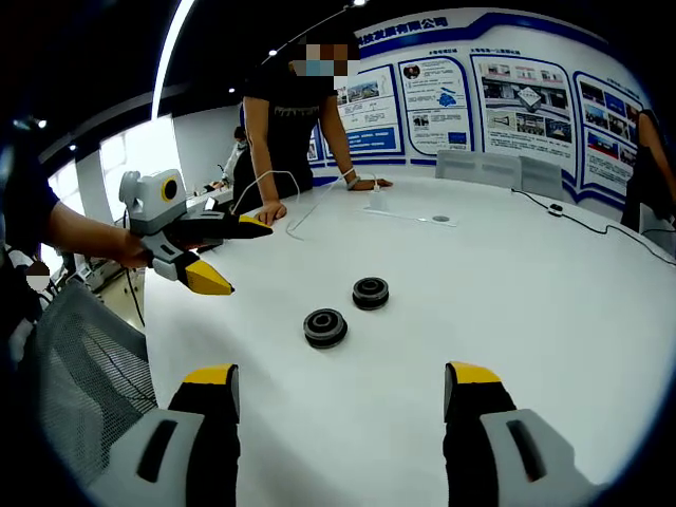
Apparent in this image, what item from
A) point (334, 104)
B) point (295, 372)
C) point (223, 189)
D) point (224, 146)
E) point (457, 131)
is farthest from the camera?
point (224, 146)

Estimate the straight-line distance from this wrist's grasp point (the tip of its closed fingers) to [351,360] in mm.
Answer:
74

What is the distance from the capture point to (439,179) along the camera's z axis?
95.7cm

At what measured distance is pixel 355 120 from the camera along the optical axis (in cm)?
220.1

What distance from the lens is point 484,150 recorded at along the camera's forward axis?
1.51 meters

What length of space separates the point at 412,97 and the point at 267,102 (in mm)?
1756

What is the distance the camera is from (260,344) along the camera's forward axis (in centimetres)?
22.1

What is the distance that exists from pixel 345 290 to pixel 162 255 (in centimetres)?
22.5

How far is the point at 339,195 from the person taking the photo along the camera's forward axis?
0.81 m

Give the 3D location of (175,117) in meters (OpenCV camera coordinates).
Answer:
(-3.145, -2.722, 2.657)

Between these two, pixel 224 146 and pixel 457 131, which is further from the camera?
pixel 224 146

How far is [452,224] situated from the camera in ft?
1.45

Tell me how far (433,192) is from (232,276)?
66.5 centimetres

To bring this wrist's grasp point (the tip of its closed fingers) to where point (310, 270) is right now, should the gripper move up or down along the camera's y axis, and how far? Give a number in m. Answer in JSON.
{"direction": "up", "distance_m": 0.047}

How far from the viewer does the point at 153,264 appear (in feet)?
0.53

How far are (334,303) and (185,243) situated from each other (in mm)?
205

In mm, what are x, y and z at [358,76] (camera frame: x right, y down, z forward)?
(178, -2047, 1840)

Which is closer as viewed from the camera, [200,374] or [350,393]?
[200,374]

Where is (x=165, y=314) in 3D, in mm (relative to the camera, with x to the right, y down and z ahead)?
(-300, 89, 283)

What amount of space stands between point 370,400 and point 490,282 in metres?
0.22

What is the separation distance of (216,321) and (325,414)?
7.90 inches

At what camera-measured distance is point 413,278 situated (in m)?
0.29

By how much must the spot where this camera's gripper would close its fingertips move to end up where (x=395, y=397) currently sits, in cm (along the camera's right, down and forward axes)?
(3.8, 4.7, 2.7)

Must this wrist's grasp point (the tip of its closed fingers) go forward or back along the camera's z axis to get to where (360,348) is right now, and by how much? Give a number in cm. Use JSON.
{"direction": "forward", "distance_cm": 8.0}

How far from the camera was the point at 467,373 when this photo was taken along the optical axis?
0.08m

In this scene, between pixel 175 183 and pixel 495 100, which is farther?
pixel 495 100

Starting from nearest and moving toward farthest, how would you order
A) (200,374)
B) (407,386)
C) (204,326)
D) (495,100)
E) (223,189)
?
(200,374) < (407,386) < (204,326) < (495,100) < (223,189)
